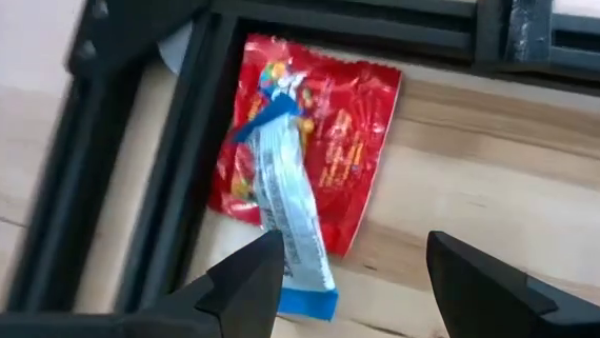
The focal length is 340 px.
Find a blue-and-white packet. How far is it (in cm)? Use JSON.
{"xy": [286, 212], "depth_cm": 13.4}
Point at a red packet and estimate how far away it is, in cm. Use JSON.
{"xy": [347, 134], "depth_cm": 14.4}
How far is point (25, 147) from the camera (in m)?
0.18
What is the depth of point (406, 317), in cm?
14.1
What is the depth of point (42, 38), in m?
0.19
